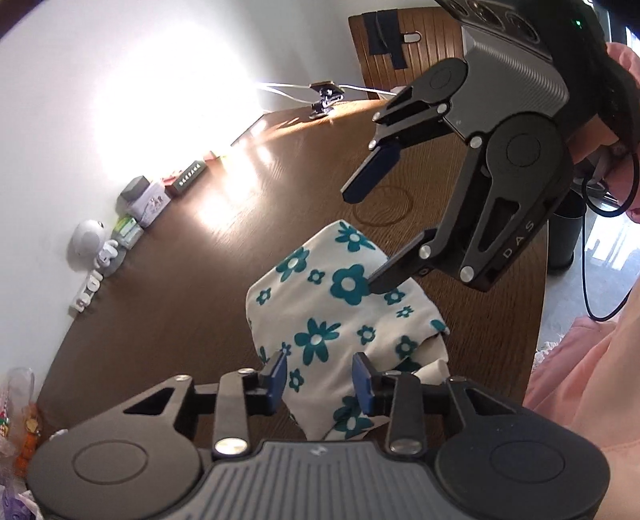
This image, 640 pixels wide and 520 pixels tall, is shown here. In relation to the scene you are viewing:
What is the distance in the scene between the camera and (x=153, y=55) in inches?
19.02

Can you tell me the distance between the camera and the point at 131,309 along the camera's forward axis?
1.374 ft

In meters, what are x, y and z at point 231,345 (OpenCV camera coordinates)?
(-0.092, 0.061, 0.297)

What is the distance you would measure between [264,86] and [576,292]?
1.204 metres

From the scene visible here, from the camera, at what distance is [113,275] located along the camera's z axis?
0.524 metres

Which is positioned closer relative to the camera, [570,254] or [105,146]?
[105,146]

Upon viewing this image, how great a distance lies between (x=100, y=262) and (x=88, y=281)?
54mm

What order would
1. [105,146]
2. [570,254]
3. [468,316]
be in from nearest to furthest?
[468,316] → [105,146] → [570,254]

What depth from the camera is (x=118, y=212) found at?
562mm

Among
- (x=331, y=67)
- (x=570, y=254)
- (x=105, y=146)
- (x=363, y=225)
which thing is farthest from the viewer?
(x=331, y=67)

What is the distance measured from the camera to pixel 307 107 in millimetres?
625

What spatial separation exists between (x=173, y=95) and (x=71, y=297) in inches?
21.52

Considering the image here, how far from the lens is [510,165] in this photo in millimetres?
100

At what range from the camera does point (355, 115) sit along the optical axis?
1.647 feet

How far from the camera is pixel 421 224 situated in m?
0.294

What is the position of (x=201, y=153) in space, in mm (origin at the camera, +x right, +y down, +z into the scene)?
(-287, -324, 631)

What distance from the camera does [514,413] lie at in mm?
66

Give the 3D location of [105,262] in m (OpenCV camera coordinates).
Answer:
(-0.468, -0.054, 0.524)

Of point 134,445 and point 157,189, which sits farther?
point 157,189

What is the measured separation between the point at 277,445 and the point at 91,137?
742mm

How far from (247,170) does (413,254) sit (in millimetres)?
456

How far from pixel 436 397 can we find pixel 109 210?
0.726 meters

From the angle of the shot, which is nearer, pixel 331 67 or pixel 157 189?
pixel 157 189
